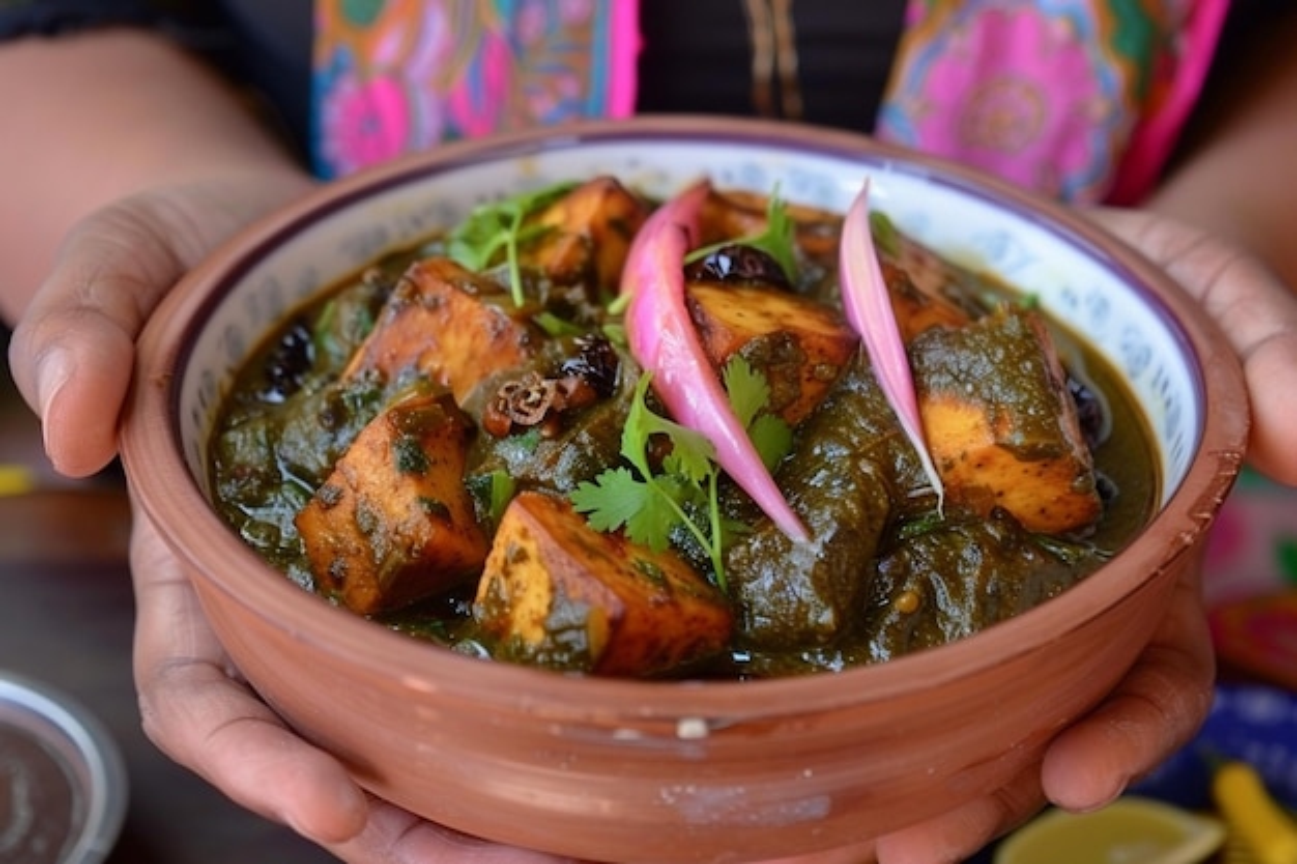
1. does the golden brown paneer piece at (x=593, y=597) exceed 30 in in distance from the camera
Nope.
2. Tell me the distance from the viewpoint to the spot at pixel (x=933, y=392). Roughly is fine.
43 cm.
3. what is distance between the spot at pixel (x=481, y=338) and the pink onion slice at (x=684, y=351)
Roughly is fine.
5 cm.
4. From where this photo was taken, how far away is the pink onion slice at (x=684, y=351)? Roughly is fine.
43 cm.
